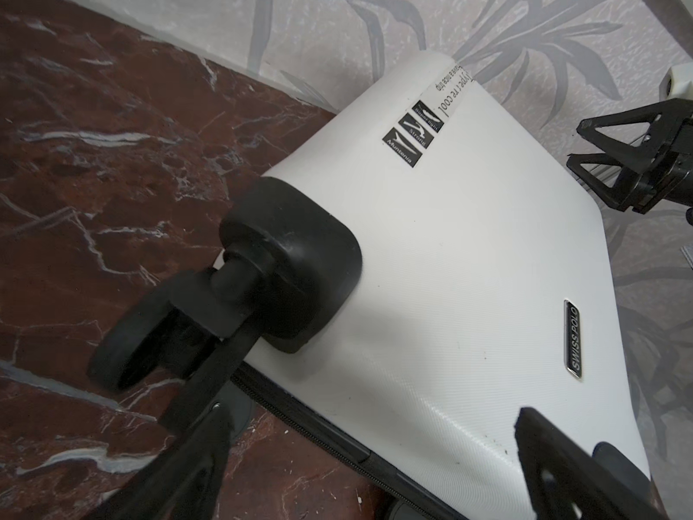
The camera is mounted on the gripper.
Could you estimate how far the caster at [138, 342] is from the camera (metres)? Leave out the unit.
0.12
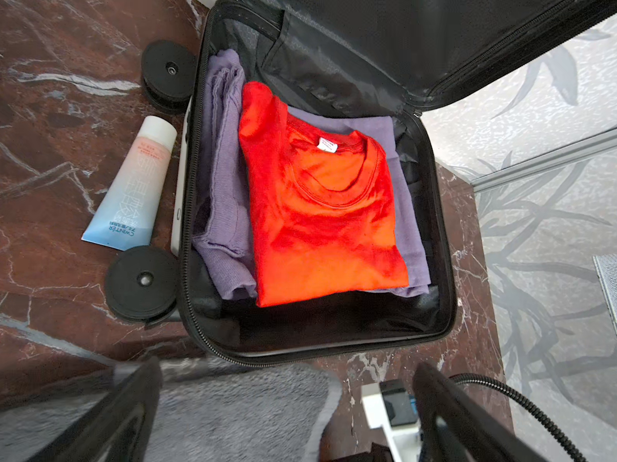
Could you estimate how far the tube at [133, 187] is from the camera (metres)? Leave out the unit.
0.23
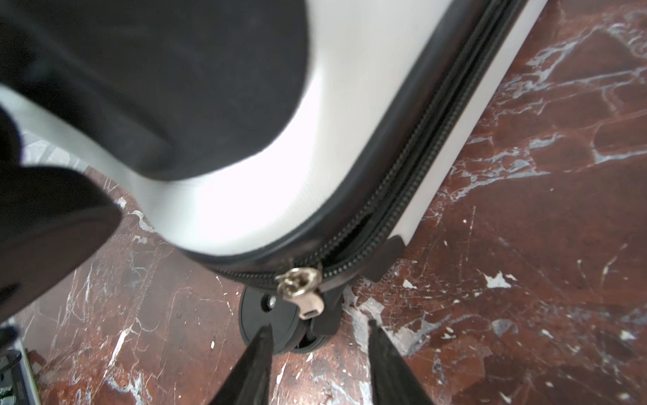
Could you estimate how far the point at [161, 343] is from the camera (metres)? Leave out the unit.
0.23
